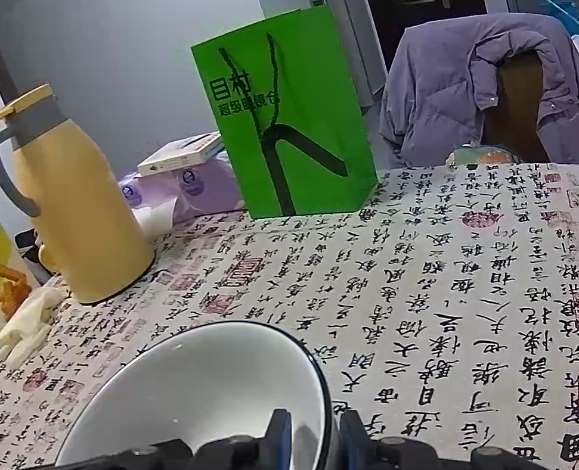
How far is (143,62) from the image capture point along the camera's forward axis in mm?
3095

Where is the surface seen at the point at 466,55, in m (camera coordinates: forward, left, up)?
(1.030, -0.444, 0.487)

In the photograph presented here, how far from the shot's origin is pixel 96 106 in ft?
11.449

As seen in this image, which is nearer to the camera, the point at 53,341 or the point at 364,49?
the point at 53,341

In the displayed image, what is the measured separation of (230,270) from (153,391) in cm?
39.1

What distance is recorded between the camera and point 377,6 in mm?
4297

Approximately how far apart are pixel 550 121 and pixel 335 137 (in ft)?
2.378

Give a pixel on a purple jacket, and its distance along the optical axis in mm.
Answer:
(483, 88), 1024 mm

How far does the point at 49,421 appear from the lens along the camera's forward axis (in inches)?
15.89

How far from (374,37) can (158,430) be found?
4944 millimetres

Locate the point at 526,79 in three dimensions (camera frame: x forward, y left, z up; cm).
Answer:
(96.2, -58.1, 42.0)

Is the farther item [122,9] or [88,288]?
[122,9]

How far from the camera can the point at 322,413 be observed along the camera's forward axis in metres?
0.110

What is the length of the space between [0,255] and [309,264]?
51.7 centimetres

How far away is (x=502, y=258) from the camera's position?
408 millimetres

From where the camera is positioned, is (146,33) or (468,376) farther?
(146,33)

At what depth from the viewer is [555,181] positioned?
51.3cm

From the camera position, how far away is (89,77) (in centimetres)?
334.0
